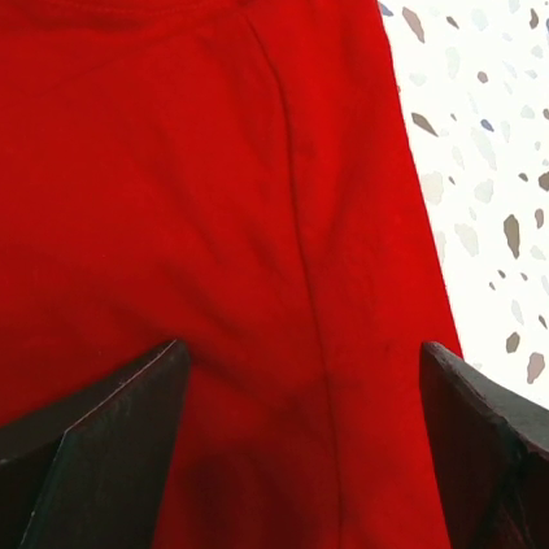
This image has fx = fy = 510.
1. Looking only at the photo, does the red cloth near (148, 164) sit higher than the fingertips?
Yes.
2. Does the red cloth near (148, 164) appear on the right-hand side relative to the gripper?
No.
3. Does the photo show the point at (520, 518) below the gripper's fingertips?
Yes.
